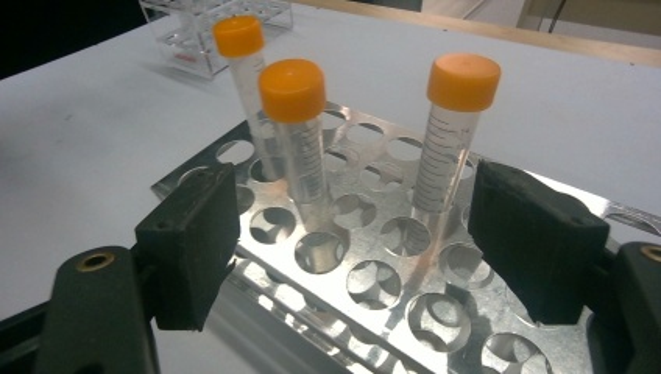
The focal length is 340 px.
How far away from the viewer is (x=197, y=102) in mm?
344

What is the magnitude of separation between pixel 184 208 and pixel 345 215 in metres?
0.074

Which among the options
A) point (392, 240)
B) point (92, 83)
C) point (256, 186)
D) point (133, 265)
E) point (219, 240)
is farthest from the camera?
point (92, 83)

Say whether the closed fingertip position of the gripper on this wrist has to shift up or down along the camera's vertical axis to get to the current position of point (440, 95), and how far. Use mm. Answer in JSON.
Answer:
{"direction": "up", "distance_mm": 35}

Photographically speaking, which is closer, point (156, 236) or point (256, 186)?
point (156, 236)

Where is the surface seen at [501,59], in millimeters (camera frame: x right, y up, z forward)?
(188, 140, 371)

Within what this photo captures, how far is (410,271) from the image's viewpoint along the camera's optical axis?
0.118 m

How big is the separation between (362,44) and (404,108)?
5.76 inches

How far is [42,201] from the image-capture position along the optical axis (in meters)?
0.257

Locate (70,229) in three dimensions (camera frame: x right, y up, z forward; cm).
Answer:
(-18.2, -3.0, 23.6)

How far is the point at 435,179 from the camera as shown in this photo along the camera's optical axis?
12.9 centimetres

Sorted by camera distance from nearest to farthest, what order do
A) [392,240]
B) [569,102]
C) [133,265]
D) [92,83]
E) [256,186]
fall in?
[133,265] → [392,240] → [256,186] → [569,102] → [92,83]

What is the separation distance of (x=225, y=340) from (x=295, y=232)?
0.088 m

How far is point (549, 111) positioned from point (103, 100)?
1.443 feet

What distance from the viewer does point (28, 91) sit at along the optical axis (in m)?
0.377

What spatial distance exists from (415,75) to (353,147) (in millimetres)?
227

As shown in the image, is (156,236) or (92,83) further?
(92,83)

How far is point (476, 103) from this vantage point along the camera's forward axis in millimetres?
102

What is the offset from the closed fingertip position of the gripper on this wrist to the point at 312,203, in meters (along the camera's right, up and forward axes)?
(-0.016, 0.000, 0.029)

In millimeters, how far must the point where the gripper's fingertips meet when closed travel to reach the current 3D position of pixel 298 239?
31

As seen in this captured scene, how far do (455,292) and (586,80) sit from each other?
1.107ft

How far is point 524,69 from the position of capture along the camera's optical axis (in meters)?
0.354

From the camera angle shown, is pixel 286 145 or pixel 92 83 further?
pixel 92 83

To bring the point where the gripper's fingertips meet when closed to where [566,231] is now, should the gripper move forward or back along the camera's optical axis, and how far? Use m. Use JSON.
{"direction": "back", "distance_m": 0.044}

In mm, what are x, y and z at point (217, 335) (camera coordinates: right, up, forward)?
(-60, -80, 181)

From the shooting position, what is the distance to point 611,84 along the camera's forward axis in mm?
325

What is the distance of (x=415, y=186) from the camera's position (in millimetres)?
141
